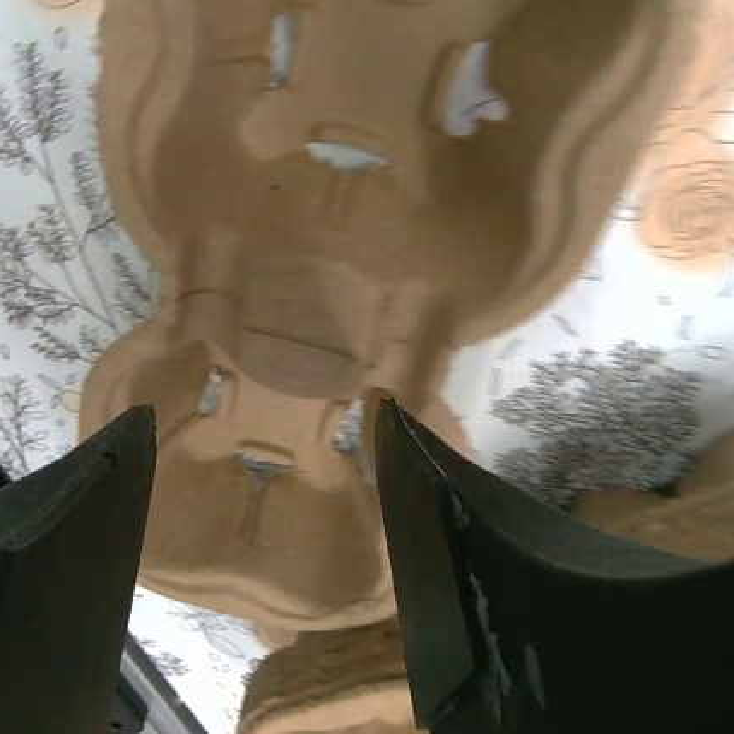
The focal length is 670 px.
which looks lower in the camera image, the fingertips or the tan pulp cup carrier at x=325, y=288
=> the fingertips
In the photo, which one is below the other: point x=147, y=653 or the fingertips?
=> point x=147, y=653
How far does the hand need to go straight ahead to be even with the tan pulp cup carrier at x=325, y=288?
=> 0.9 in
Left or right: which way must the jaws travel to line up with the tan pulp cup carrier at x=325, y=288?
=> right
